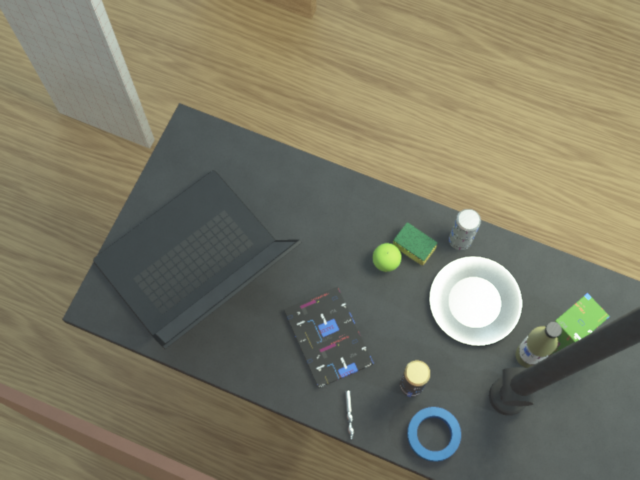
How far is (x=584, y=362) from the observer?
5.104 feet

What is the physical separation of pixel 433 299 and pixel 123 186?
1337 mm

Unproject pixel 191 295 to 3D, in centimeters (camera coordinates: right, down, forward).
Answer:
(-29.1, 12.6, 206.3)

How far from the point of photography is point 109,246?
210.4cm

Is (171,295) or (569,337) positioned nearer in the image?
(569,337)

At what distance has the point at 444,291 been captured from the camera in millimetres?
2069

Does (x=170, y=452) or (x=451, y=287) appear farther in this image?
(x=170, y=452)

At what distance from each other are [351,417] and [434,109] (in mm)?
1426

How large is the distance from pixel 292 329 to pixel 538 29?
5.584 ft

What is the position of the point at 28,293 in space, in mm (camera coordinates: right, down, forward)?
(-918, 168, 2864)

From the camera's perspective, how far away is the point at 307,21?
320.8cm

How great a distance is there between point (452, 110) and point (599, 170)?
525mm

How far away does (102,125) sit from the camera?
3019mm

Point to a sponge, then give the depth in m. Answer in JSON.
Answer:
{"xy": [414, 244], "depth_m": 2.078}

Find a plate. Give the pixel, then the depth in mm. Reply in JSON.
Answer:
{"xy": [475, 300], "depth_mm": 2067}

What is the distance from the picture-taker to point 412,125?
306.7cm

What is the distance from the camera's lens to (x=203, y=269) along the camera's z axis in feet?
6.834

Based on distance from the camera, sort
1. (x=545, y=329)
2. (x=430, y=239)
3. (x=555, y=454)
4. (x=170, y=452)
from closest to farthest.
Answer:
(x=545, y=329)
(x=555, y=454)
(x=430, y=239)
(x=170, y=452)

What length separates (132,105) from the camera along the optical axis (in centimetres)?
275.4
